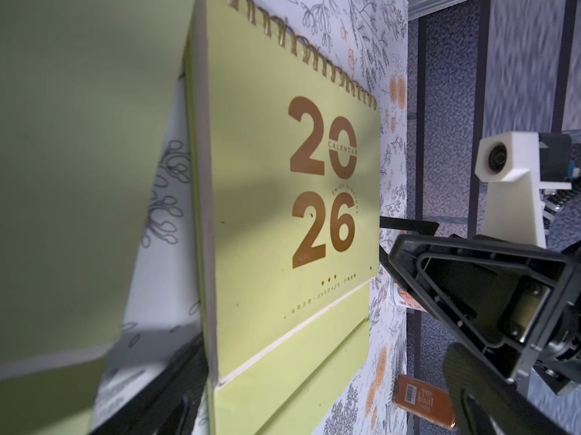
Input: Give me the in-plane correction for aiming the gripper at the barcode.
Output: right 13.2 centimetres, down 31.1 centimetres
Input: In this picture, how far from the camera is the barcode?
Output: approximately 37.1 centimetres
